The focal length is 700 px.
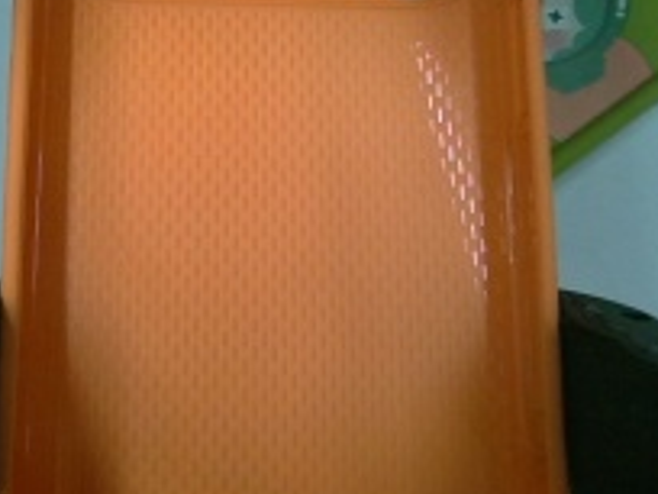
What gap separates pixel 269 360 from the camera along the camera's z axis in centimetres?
8.7

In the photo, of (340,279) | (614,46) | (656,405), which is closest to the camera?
(656,405)

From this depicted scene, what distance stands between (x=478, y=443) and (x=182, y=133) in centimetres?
5.4

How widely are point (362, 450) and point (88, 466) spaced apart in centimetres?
3.3

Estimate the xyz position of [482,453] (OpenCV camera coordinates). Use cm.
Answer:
(1.8, 2.5, 8.9)

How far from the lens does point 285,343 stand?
88mm

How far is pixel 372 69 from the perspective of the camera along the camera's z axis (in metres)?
0.10

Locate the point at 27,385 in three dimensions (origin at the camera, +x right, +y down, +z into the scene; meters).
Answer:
(-0.036, 0.017, 0.079)

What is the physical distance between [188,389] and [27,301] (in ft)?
0.07

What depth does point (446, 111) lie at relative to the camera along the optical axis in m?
0.10

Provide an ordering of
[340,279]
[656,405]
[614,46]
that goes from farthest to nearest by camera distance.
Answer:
1. [614,46]
2. [340,279]
3. [656,405]

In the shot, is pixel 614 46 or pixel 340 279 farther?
pixel 614 46

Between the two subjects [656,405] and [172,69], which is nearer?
[656,405]

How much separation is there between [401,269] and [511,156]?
0.02m

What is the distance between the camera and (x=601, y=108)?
0.17 m

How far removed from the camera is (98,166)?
0.09 meters

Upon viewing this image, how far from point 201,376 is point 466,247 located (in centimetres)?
3.8

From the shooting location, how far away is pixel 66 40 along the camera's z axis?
90 millimetres

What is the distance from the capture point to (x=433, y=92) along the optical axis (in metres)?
0.10

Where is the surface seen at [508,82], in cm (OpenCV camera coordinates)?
(2.3, -2.1, 9.8)

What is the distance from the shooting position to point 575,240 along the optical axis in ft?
0.59

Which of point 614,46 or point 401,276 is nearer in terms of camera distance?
point 401,276
